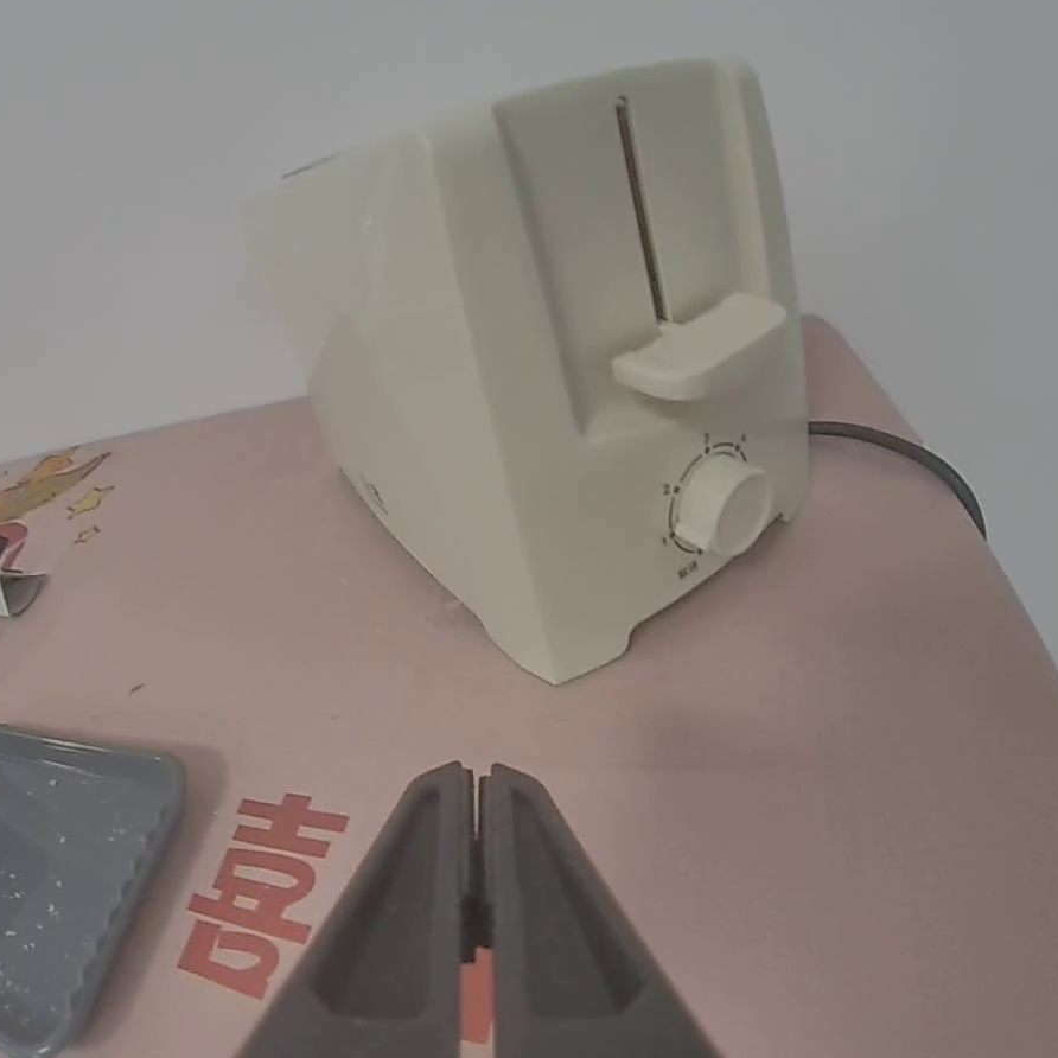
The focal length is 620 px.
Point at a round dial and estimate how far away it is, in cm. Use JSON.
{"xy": [724, 502], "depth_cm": 16.1}
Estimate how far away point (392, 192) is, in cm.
12.5
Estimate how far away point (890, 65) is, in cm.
27.4
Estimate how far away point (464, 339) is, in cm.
13.1
